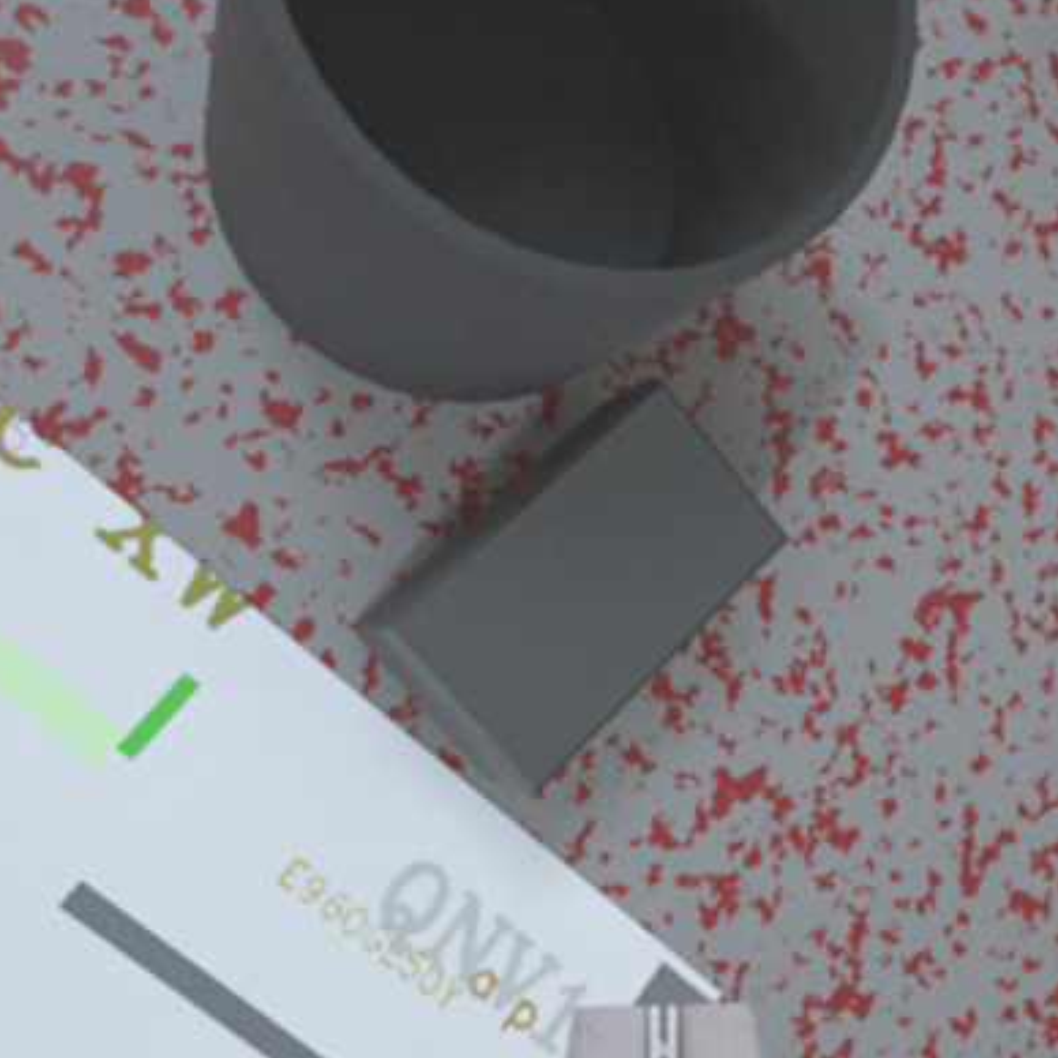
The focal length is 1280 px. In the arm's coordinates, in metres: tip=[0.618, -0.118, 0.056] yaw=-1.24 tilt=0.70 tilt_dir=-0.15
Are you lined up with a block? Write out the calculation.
Block: at (573, 587)
Where the gripper would land if lowered straight down: (416, 840)
Error right in the picture: about 0.017 m
Error up in the picture: about 0.042 m
Picture right, in the arm's axes = (cos(yaw), sin(yaw)) = (cos(-1.24), sin(-1.24)) = (0.325, -0.946)
Picture up, in the arm's axes = (-sin(yaw), cos(yaw)) = (0.946, 0.325)
Move = error right * picture right + error up * picture up = 0.017 * (0.325, -0.946) + 0.042 * (0.946, 0.325) = (0.045, -0.002) m
Goal = tip + move = (0.618, -0.118) + (0.045, -0.002) = (0.663, -0.120) m
Distance to move = sqrt(0.045^2 + (-0.002)^2) = 0.045 m
Lined up (within 0.02 m)? 0.045 >= 0.02, so no
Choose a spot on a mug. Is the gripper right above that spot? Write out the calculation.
Mug: at (543, 88)
Where the gripper would land if lowered straight down: (416, 840)
Error right in the picture: about 0.020 m
Error up in the picture: about 0.133 m
Picture right, in the arm's axes = (cos(yaw), sin(yaw)) = (cos(-1.24), sin(-1.24)) = (0.325, -0.946)
Picture up, in the arm's axes = (-sin(yaw), cos(yaw)) = (0.946, 0.325)
Move = error right * picture right + error up * picture up = 0.020 * (0.325, -0.946) + 0.133 * (0.946, 0.325) = (0.132, 0.024) m
Goal = tip + move = (0.618, -0.118) + (0.132, 0.024) = (0.750, -0.094) m
Distance to move = sqrt(0.132^2 + 0.024^2) = 0.134 m
Lined up (within 0.02 m)? 0.134 >= 0.02, so no
